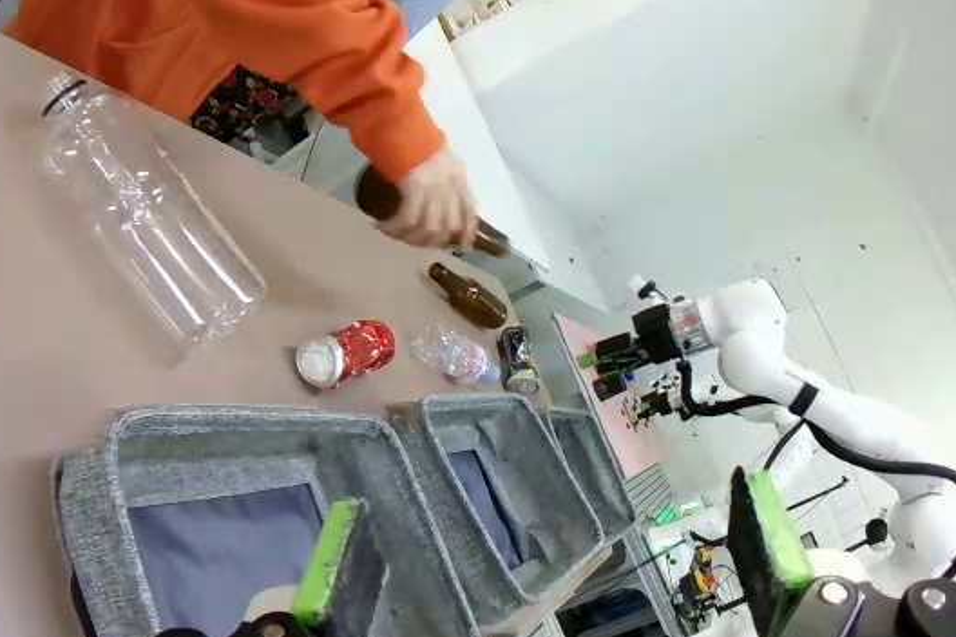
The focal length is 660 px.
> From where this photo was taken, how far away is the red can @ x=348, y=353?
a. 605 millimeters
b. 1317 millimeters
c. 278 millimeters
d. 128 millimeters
a
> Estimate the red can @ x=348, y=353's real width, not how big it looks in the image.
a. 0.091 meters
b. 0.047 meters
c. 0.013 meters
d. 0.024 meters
b
